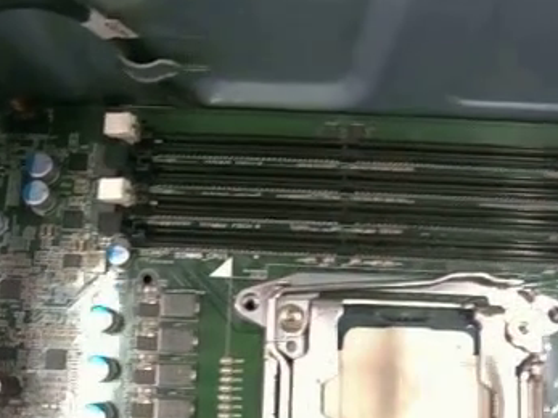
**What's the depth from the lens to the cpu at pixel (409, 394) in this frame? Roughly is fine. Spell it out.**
Eighteen centimetres.

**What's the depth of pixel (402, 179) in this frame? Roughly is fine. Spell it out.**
Twenty-one centimetres.

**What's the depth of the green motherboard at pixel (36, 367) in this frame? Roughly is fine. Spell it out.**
Nineteen centimetres.

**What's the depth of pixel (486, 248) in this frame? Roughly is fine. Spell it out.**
Twenty centimetres.

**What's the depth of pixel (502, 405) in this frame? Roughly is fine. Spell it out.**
Eighteen centimetres.

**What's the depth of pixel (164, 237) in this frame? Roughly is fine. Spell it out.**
Twenty centimetres.

